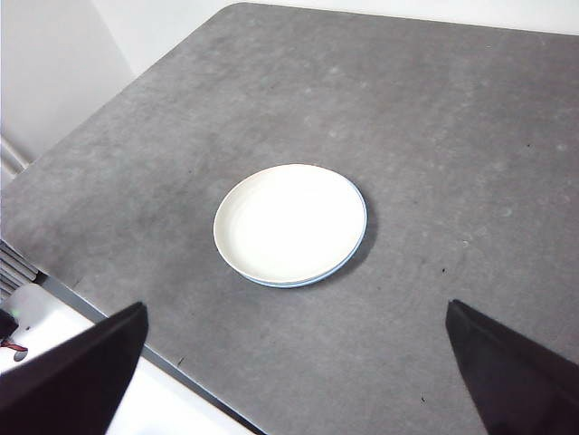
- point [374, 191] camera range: 22.8 inches
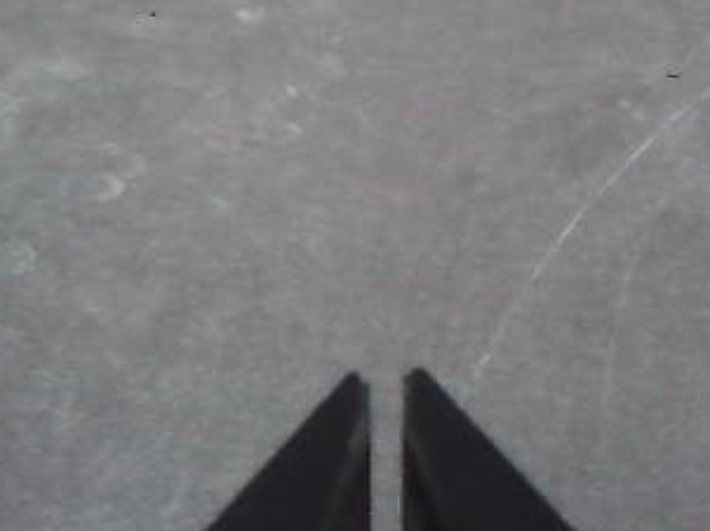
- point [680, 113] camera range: 16.9 inches
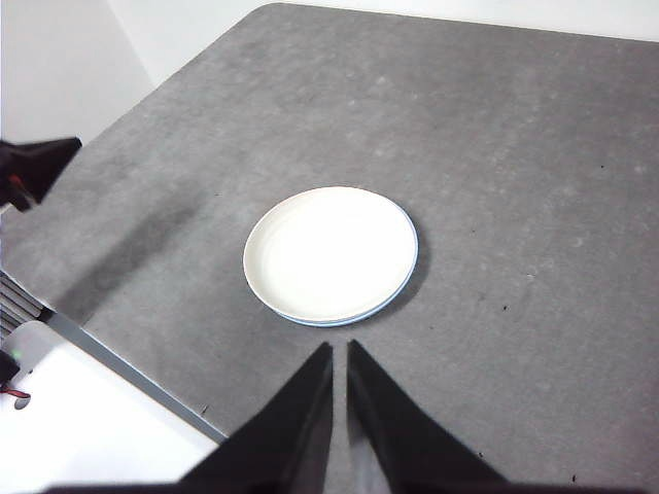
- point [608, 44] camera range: 27.8 inches
